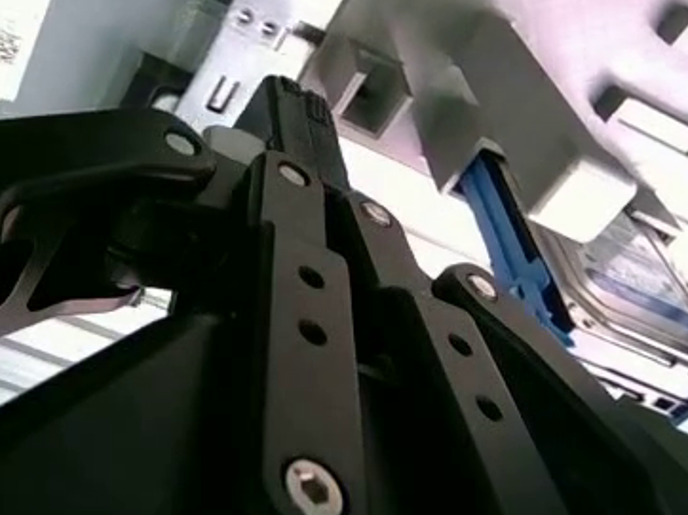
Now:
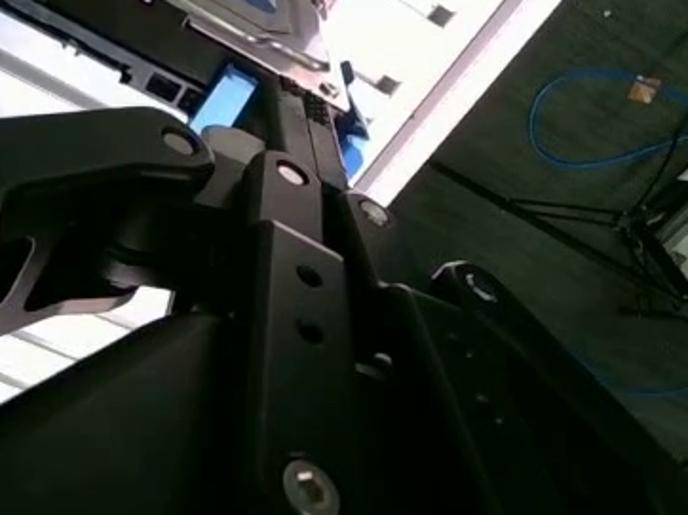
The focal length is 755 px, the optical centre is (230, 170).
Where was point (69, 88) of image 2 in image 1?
hidden
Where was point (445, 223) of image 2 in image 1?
hidden
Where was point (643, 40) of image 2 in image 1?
out of view
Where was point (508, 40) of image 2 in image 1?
out of view
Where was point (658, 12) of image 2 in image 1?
out of view
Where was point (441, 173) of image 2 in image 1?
hidden
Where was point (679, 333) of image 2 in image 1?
out of view
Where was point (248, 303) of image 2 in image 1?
on the gripper
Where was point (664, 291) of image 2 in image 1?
out of view
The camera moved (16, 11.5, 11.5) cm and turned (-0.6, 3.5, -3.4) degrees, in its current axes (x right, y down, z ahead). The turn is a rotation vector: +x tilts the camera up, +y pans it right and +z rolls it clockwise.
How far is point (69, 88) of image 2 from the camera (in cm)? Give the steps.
In image 1: hidden, so can't triangulate
Depth by eye ≈ 35.4 cm
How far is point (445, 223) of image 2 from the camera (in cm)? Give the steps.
In image 1: hidden, so can't triangulate
Depth by eye ≈ 136.6 cm
